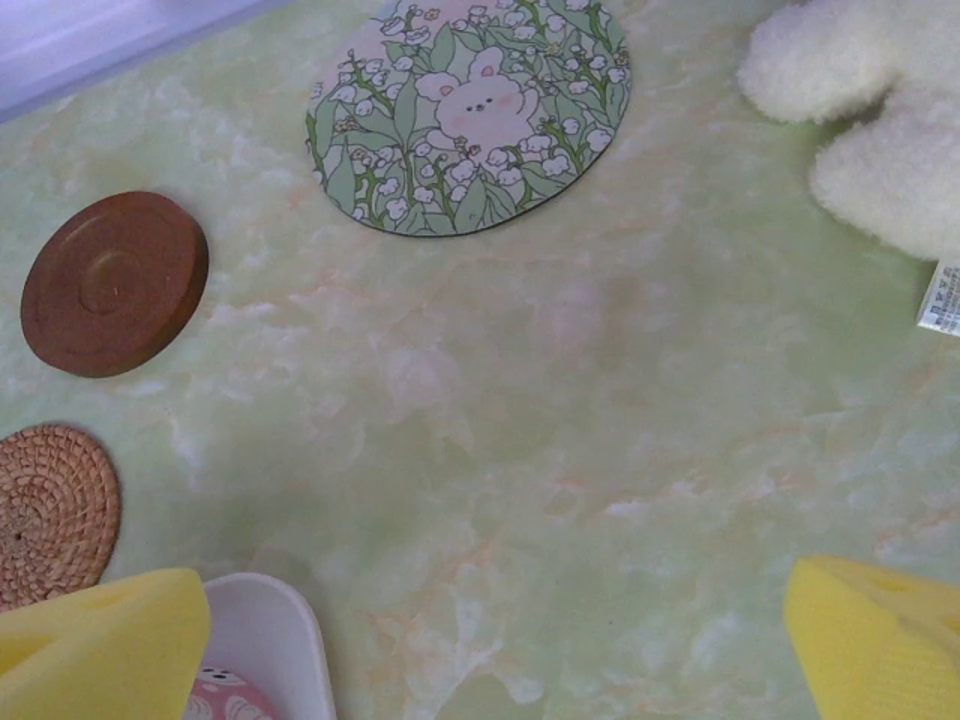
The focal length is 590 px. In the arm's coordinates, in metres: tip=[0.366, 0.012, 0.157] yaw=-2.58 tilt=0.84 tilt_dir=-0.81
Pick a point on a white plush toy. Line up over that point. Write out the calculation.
White plush toy: pixel (884, 120)
Going straight down, the gripper lands at: (579, 594)
Offset right in the image ≈ 0.132 m
Offset up in the image ≈ 0.165 m
Image right, in the arm's axes = (cos(yaw), sin(yaw)) = (cos(-2.58), sin(-2.58)) = (-0.846, -0.533)
Image up, in the arm's axes = (-sin(yaw), cos(yaw)) = (0.533, -0.846)
Move = offset right · image right + offset up · image up = 0.132 · (-0.846, -0.533) + 0.165 · (0.533, -0.846) = (-0.024, -0.210) m
Goal = tip + move = (0.366, 0.012) + (-0.024, -0.210) = (0.342, -0.198) m
Distance to move = √((-0.024)² + (-0.210)²) = 0.211 m
Lined up before moving (within 0.02 m)? 0.211 ≥ 0.02, so no
